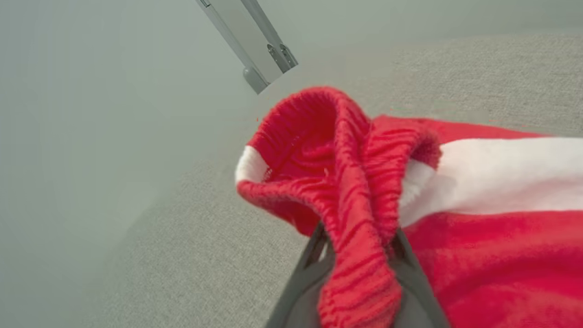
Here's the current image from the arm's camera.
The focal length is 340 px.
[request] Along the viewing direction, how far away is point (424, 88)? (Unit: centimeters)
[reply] I'd say 31.6 cm.
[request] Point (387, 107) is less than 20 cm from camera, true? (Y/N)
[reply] N
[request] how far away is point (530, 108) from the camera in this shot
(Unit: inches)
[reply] Its depth is about 8.8 in.
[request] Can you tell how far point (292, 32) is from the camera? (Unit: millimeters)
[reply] Its depth is about 1022 mm.
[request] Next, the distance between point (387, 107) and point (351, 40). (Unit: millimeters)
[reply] I'd say 617 mm.
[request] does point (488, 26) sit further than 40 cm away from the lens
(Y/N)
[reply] Y
